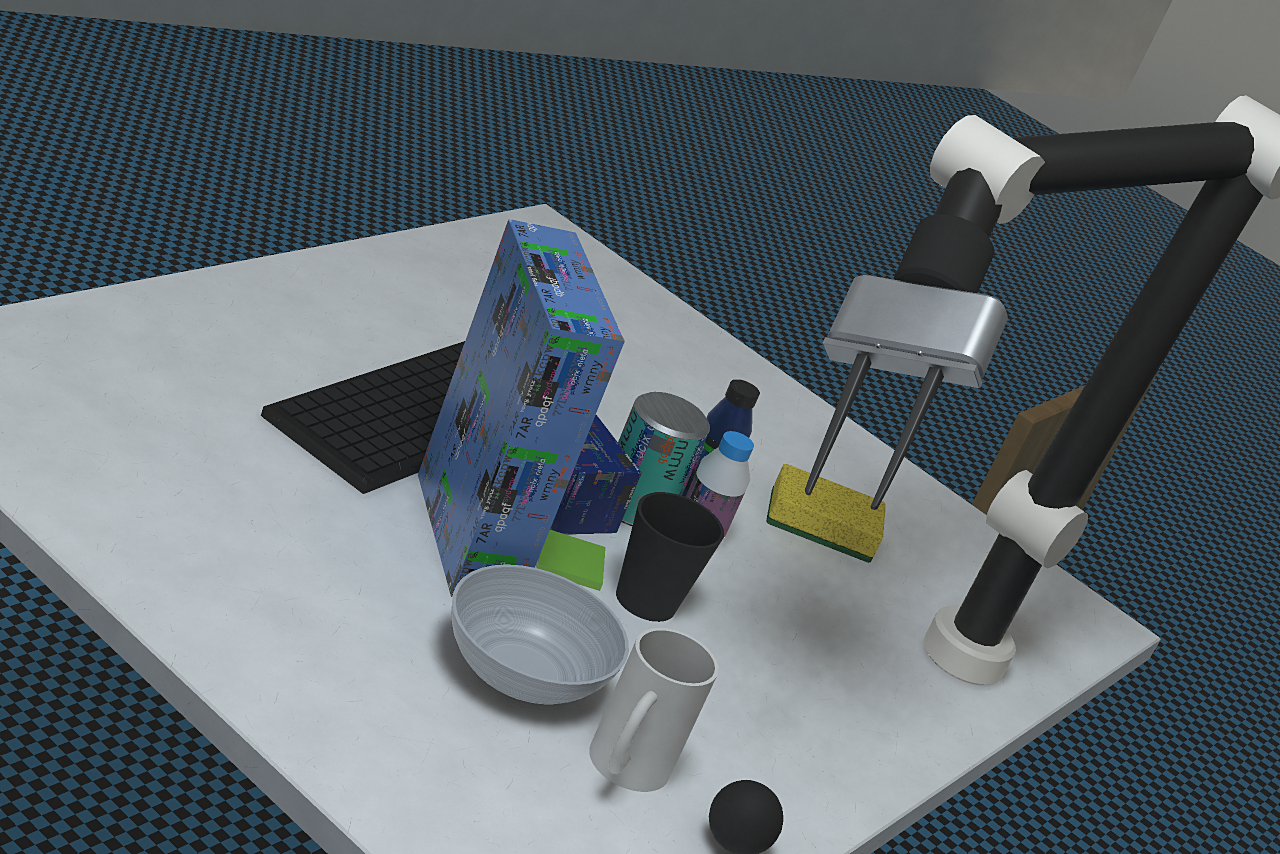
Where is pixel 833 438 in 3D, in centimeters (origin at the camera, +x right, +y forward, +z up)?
(14.3, 154.4, -0.9)

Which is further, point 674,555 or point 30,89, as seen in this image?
point 30,89

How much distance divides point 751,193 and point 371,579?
11.573ft

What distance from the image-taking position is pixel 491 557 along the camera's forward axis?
1726 millimetres

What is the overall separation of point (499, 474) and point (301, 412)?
27.5 centimetres

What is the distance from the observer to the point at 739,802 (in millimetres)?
1560

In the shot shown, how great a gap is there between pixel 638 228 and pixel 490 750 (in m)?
3.218

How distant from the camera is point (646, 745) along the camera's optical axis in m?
1.587

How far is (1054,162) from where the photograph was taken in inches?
64.46

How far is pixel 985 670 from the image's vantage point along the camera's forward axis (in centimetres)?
189.5

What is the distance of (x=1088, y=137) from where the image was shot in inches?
65.16

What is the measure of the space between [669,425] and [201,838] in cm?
110.6

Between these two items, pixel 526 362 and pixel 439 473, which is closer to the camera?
pixel 526 362

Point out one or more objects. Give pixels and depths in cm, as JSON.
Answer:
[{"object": "mug", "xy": [653, 709], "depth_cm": 157.1}, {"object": "bowl", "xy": [536, 634], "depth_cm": 172.1}]

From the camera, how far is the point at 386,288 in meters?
2.157

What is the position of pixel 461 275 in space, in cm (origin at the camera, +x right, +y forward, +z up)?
(-19.2, 224.0, 16.3)

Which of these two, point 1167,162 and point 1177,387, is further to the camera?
point 1177,387

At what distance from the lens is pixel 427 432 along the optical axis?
6.280ft
